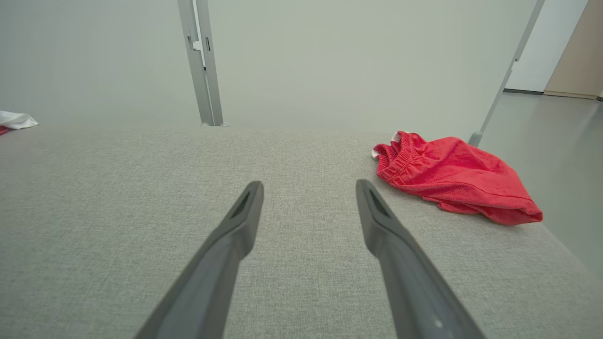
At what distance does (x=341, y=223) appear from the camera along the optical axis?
0.827 feet

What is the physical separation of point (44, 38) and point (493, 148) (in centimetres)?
254.0

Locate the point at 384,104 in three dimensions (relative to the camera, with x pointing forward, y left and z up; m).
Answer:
(0.800, -0.290, 0.223)

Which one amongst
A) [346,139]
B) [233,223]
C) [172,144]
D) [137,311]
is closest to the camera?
[233,223]

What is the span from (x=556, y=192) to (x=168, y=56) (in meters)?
2.085

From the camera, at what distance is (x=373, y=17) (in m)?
0.657

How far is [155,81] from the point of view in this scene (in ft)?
2.362

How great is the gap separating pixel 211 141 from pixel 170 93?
479 mm

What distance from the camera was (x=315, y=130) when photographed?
0.481m

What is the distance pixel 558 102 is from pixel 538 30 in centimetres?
102.4

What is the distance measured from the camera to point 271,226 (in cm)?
24.3

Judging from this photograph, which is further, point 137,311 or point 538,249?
point 538,249

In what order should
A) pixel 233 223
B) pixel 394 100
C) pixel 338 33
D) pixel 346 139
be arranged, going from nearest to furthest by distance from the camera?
pixel 233 223 → pixel 346 139 → pixel 338 33 → pixel 394 100

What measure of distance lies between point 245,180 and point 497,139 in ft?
7.991

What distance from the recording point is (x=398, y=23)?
26.30 inches

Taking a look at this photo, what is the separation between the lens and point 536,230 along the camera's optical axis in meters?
0.271

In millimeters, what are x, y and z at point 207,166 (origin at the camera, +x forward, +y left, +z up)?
(324, 128, 4)

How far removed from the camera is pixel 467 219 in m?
0.273

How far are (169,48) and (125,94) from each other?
219 millimetres

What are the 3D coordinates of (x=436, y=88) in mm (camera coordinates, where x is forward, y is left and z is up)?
(779, -461, 274)

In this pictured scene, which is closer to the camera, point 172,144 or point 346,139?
point 172,144

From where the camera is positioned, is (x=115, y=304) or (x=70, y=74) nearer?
(x=115, y=304)

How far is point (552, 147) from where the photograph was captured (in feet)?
6.111
